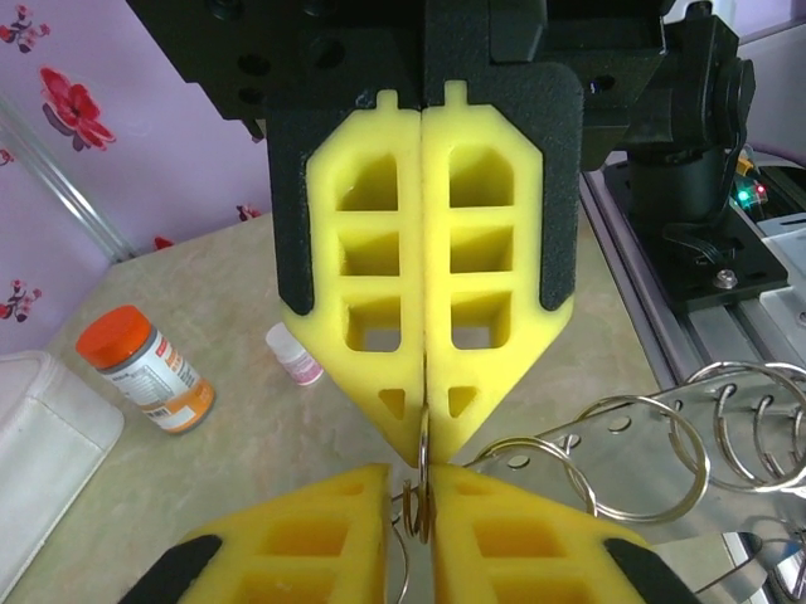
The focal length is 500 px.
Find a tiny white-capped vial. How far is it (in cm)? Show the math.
Location: (292, 355)
Edge pixels: (269, 330), (314, 381)
Size in the image = sqrt((314 - 269)^2 + (381 - 330)^2) = 68 px
Actual size: about 5.7 cm
Distance = focal length * actual size / size in the image = 500 * 5.7 / 68 = 41.9 cm
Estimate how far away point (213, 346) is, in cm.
50.9
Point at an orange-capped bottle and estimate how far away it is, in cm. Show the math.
Location: (121, 345)
Edge pixels: (97, 319), (198, 421)
Size in the image = sqrt((198 - 97)^2 + (421 - 319)^2) = 144 px
Actual size: about 11.5 cm
Distance = focal length * actual size / size in the image = 500 * 11.5 / 144 = 39.9 cm
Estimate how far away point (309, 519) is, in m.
0.071
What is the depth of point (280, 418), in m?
0.394
